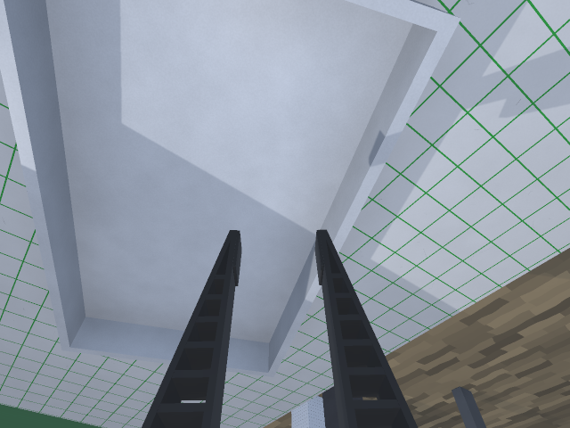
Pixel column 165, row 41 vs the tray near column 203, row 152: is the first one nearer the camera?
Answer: Yes
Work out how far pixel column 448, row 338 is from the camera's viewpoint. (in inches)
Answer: 57.5
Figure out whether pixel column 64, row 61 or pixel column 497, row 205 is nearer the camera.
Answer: pixel column 64, row 61
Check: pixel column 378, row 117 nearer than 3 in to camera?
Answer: No
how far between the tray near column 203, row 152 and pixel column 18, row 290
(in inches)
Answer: 8.1
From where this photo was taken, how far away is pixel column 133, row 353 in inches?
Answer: 11.0
